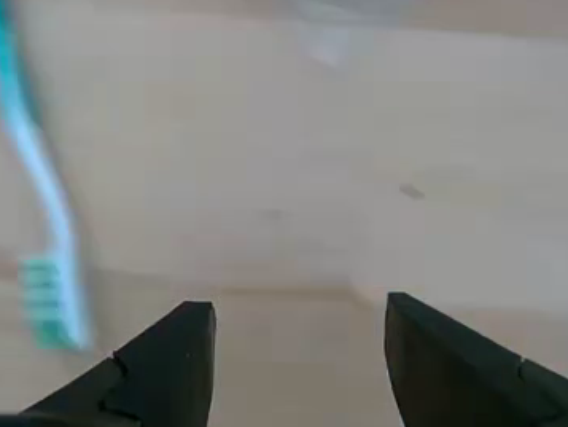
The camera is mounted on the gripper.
distance from camera to the surface at (x=299, y=32):
0.186 metres
lens-to-surface at (x=105, y=252) distance:
0.177 metres
the surface at (x=530, y=271) depth:
0.181 metres
dist the surface at (x=105, y=252) to the surface at (x=357, y=278):
0.088 metres
true distance the surface at (x=299, y=32) to the surface at (x=139, y=117):
0.065 metres
the surface at (x=242, y=168) distance to camera:
0.181 metres
lens-to-surface at (x=218, y=407) distance:
0.173 metres
3D dist the surface at (x=218, y=407) to the surface at (x=242, y=168):
0.082 metres
